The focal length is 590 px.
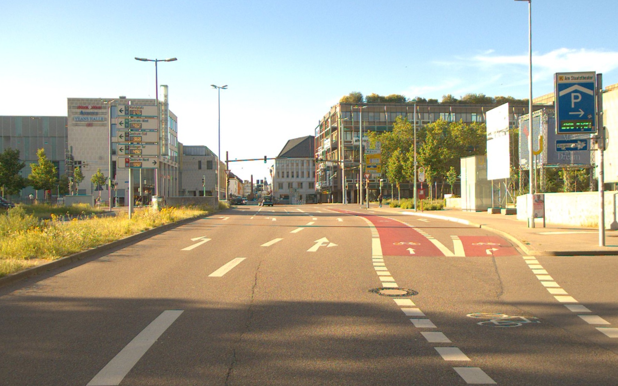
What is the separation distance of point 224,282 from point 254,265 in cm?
220

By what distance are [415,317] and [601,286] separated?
4.06 metres

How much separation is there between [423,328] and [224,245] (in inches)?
408

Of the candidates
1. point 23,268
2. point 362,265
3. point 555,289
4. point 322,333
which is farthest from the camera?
point 362,265

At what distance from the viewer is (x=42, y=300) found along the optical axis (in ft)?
27.0

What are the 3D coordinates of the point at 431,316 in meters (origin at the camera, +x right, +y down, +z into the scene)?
(1.57, 1.51, 7.55)

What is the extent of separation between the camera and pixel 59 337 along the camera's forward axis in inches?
247

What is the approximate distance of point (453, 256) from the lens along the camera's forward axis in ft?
45.9

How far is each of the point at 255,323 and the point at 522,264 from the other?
736cm

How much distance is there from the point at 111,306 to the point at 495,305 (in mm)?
5258

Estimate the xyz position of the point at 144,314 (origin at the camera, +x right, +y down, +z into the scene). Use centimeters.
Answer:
(-204, 144, 740)

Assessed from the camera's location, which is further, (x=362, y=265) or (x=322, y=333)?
(x=362, y=265)

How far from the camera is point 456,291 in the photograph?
9306mm

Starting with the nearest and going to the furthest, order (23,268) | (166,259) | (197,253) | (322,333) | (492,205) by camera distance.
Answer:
(322,333)
(23,268)
(166,259)
(197,253)
(492,205)

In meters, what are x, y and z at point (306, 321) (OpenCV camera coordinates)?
(-0.03, 1.47, 7.15)

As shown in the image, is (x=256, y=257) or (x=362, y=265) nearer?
(x=362, y=265)

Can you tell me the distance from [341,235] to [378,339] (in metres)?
14.1

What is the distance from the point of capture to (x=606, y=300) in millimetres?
8471

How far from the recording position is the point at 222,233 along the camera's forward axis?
2081 centimetres

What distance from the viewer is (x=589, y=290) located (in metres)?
9.30

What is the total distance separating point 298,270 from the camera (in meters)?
11.6

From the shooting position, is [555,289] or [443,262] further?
[443,262]

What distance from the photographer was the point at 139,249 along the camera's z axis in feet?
50.2
